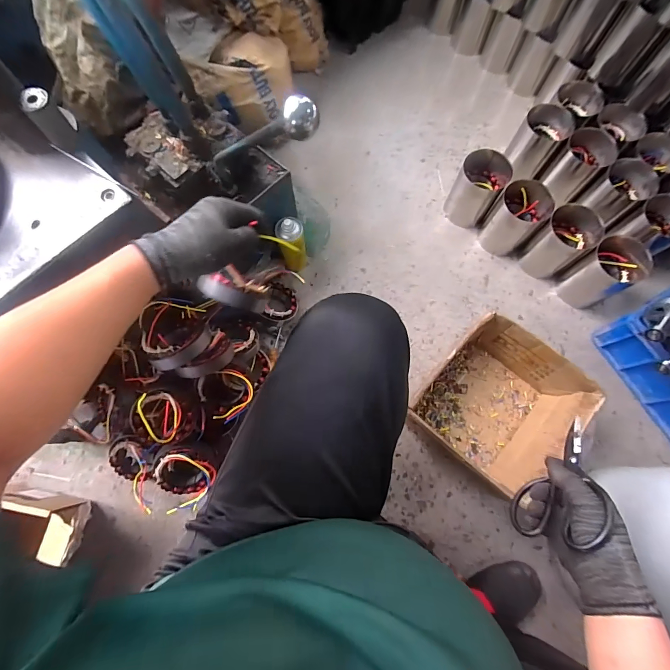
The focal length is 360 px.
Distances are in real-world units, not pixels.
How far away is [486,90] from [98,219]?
130.4 centimetres

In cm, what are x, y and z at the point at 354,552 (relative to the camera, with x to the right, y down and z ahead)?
(1.8, 19.4, 31.8)

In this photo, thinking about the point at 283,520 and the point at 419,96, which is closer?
the point at 283,520

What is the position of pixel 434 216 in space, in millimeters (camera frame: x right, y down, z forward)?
(281, -335, 1009)

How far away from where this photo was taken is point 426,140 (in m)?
1.088

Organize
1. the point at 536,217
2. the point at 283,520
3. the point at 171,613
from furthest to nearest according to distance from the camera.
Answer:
the point at 536,217, the point at 283,520, the point at 171,613

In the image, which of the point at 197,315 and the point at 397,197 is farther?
the point at 397,197

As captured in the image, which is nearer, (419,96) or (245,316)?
(245,316)

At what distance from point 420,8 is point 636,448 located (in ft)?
4.926

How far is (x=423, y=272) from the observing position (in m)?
0.960

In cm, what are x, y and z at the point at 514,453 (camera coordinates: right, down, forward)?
(40.3, 26.7, 79.9)

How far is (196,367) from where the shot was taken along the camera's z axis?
667mm

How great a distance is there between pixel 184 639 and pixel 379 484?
0.933ft

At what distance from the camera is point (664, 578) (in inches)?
18.94

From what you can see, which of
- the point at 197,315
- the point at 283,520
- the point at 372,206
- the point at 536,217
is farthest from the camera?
the point at 372,206

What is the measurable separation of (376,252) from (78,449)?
870 millimetres

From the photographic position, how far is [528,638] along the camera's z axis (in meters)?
0.586

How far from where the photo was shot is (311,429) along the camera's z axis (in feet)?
1.277

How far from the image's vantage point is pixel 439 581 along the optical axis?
1.119ft

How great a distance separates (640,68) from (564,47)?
0.200 meters

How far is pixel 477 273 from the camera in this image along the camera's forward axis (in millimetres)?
965

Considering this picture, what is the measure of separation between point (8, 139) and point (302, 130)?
529 mm

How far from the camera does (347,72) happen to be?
1.167m
